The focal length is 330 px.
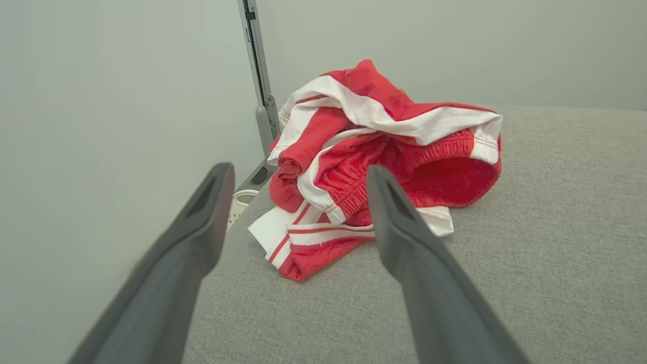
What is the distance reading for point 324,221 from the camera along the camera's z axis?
12.15 inches

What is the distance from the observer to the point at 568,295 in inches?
9.93

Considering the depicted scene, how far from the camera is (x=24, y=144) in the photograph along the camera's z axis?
40.1cm

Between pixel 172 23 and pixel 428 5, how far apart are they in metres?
0.585

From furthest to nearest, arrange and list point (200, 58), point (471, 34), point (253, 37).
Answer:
point (253, 37) > point (471, 34) > point (200, 58)

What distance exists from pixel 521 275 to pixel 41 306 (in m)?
0.607

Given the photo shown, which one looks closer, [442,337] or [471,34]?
[442,337]

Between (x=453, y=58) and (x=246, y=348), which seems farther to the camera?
(x=453, y=58)

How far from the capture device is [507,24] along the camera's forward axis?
2.494 feet

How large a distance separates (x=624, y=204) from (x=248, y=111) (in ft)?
2.603

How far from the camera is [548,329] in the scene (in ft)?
0.779

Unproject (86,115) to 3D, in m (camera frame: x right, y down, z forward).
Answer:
(-0.371, -0.103, 0.476)

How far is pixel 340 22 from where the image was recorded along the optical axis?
0.866 metres

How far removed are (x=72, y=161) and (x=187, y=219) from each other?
522 mm

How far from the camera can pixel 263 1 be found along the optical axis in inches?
35.03

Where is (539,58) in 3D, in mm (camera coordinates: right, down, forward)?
(493, -284, 779)

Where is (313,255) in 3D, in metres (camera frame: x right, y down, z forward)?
(-0.009, 0.063, 0.293)

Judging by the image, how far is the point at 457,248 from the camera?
29.3 centimetres

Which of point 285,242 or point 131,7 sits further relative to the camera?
point 131,7

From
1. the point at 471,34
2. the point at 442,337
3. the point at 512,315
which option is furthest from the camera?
the point at 471,34

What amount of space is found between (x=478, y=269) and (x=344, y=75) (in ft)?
0.669

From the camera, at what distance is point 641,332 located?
0.228 metres

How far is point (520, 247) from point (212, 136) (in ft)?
2.192
